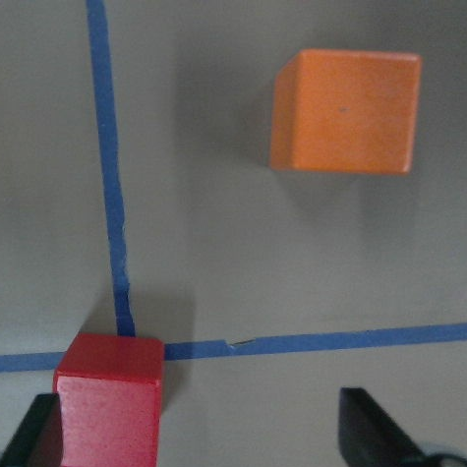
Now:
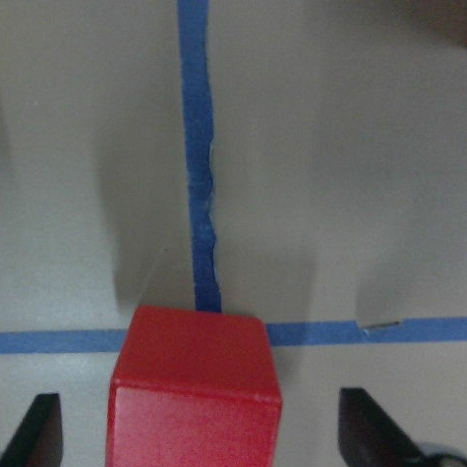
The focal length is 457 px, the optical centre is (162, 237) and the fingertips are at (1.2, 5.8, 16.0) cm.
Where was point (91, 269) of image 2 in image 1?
[46, 308]
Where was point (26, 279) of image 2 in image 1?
out of view
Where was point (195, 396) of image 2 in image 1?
[109, 382]
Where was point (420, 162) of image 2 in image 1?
[254, 234]
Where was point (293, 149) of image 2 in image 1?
[175, 228]
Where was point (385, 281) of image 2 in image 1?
[241, 311]
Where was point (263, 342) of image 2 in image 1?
[160, 353]
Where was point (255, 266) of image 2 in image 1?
[156, 304]
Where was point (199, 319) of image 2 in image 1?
[119, 340]
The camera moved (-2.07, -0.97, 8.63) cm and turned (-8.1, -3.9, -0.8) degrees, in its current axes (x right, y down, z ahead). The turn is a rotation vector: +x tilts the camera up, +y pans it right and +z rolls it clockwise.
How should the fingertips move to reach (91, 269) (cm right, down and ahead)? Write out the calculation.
Same point in image 1: (46, 308)
Lens distortion: small
With the camera's turn undone = (46, 308) rotated by (8.1, 3.9, 0.8) degrees = (79, 241)
Disparity in y = 241 − 269 = -28 px
Pixels from centre = 241 − 237 = 4 px
Depth = (focal length × move down − pixels from centre × move ahead) / disparity = (457 × (-0.97) − 4 × 8.63) / (-28) = (-443.29 − 34.52) / (-28) = -477.81 / (-28) = 17.1 cm
Right of the camera = (x − centre x) × depth / focal length = (91 − 162) × 17.1 / 457 = -2.7 cm
Down from the camera = (y − centre y) × depth / focal length = (269 − 237) × 17.1 / 457 = 1.2 cm
Offset = (right, down, depth) − fingertips = (-2.7, 1.2, 17.1) − (1.2, 5.8, 16.0) = (-3.9, -4.6, 1.1) cm
Would the fingertips close on that exact spot? no
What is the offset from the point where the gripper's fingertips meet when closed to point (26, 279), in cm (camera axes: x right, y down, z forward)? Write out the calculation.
Same point in image 1: out of view, so can't triangulate
Depth ≈ 17.8 cm
Right of the camera = (x − centre x) × depth / focal length = (26 − 162) × 17.8 / 457 = -5.3 cm
Down from the camera = (y − centre y) × depth / focal length = (279 − 237) × 17.8 / 457 = 1.6 cm
Offset = (right, down, depth) − fingertips = (-5.3, 1.6, 17.8) − (1.2, 5.8, 16.0) = (-6.5, -4.2, 1.8) cm
Would the fingertips close on that exact spot? no
